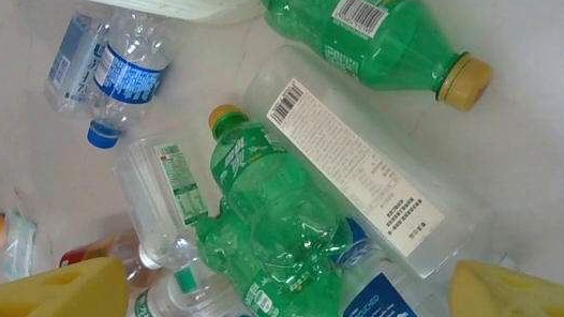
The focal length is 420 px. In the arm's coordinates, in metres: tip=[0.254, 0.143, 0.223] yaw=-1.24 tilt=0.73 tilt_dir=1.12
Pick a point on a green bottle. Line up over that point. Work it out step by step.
Green bottle: at (275, 194)
Spot straight below the gripper: (444, 199)
Error right in the picture ≈ -0.096 m
Error up in the picture ≈ -0.002 m
Picture right, in the arm's axes = (cos(yaw), sin(yaw)) = (cos(-1.24), sin(-1.24)) = (0.325, -0.946)
Picture up, in the arm's axes = (-sin(yaw), cos(yaw)) = (0.946, 0.325)
Move = error right · picture right + error up · picture up = -0.096 · (0.325, -0.946) + (-0.002) · (0.946, 0.325) = (-0.033, 0.090) m
New position = tip + move = (0.254, 0.143) + (-0.033, 0.090) = (0.221, 0.233) m
Distance to move = √((-0.033)² + 0.090²) = 0.096 m
Lined up before moving (within 0.02 m)? 0.096 ≥ 0.02, so no
